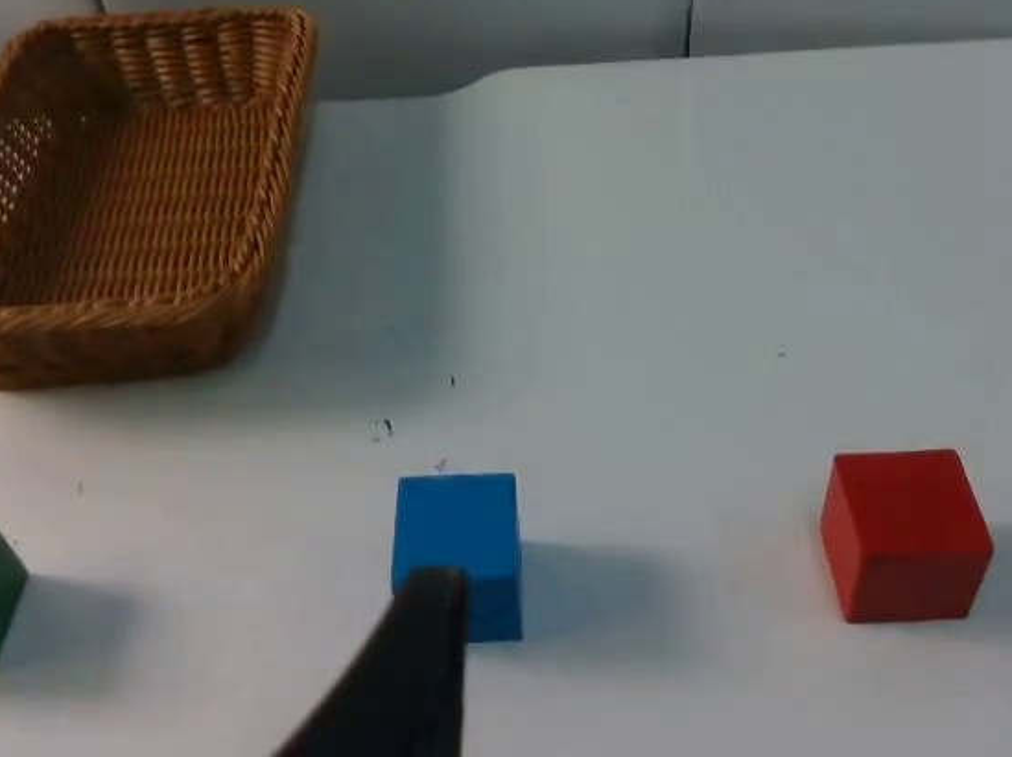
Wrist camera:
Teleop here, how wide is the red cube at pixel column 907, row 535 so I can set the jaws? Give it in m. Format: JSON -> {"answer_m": 0.067}
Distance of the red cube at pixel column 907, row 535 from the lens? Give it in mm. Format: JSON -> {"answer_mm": 427}
